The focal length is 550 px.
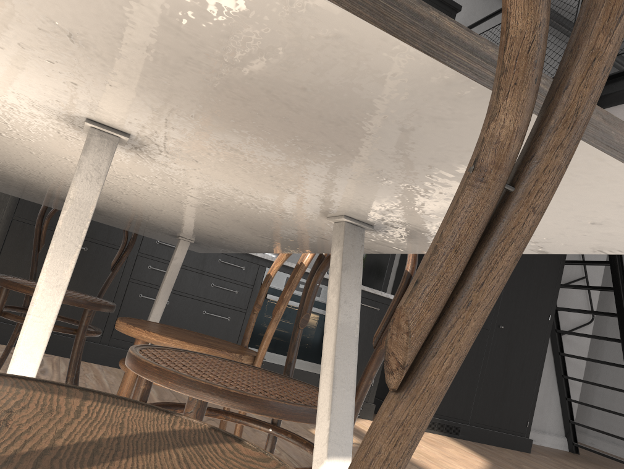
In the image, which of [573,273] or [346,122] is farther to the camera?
[573,273]

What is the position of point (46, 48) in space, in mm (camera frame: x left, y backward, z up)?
(231, -478, 162)

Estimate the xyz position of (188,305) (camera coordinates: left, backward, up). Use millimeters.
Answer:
(808, -3569, -461)

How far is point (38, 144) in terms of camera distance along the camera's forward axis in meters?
0.93

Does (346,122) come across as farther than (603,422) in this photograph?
No

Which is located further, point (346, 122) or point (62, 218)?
point (62, 218)

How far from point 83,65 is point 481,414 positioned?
15.4ft

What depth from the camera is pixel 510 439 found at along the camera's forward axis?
4.65 meters

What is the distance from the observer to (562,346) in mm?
5706

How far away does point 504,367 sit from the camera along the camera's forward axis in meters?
4.68

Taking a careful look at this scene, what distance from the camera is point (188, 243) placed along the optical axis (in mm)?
1957

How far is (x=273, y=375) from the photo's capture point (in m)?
1.25

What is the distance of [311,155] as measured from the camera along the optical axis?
57 cm

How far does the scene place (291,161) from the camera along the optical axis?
0.62 meters

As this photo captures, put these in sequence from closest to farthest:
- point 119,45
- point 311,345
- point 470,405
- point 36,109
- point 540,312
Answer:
point 119,45
point 36,109
point 311,345
point 470,405
point 540,312

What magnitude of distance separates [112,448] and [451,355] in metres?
0.30

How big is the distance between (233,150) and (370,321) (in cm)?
363

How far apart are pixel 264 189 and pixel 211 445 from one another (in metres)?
0.39

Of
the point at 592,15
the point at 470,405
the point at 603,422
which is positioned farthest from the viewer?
the point at 603,422

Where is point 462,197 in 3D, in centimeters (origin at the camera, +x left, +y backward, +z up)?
(-7, -27, 2)

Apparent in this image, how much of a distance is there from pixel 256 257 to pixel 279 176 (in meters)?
3.11

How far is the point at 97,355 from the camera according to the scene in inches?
130

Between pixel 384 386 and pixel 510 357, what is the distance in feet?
3.71
